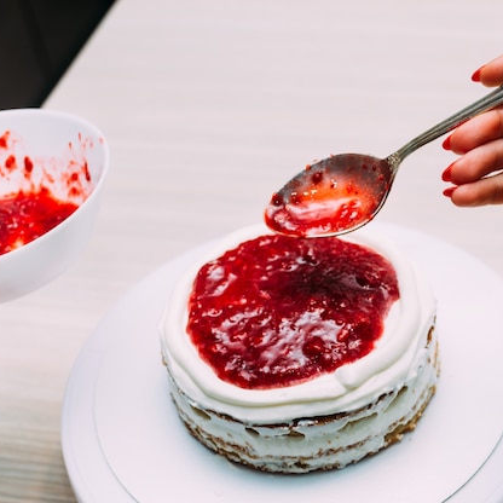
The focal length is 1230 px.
To pick up the cake, how wide is it across? Round it. Use a full sentence.
Answer:
The estimated width of the cake is 5 inches.
Can you tell how far the metal spoon at (374, 178) is from the camera? Round it. Use a full sentence.
Answer:
Looking through the camera, the metal spoon at (374, 178) is about 25 inches away.
What is the Euclidean distance between the cake at (300, 350) and the metal spoon at (374, 178)? Round it. Use a full sentence.
Answer:
Measured in 3D, the distance from the cake at (300, 350) to the metal spoon at (374, 178) is 4 inches.
